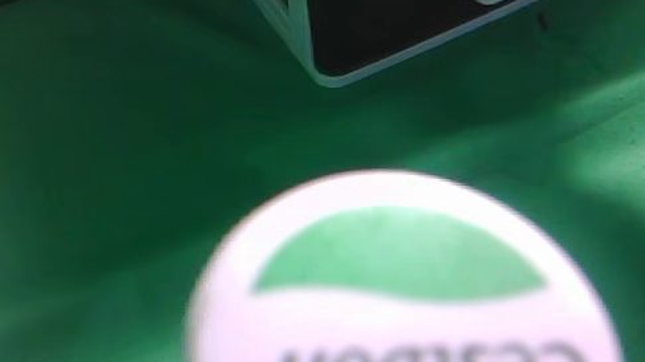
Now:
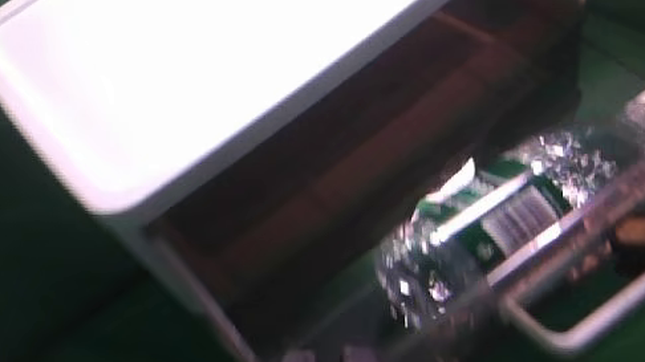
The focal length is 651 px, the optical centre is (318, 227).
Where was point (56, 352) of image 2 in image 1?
out of view
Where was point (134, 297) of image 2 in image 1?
out of view
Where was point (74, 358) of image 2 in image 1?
out of view
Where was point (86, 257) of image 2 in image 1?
out of view
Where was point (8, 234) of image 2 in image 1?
out of view
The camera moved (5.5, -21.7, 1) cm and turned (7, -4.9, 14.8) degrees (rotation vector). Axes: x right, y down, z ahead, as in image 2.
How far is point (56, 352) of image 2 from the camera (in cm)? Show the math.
Match in image 1: out of view, so can't triangulate
Depth ≈ 63.1 cm
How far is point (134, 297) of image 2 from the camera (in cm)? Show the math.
Match in image 1: out of view, so can't triangulate
Depth ≈ 64.4 cm
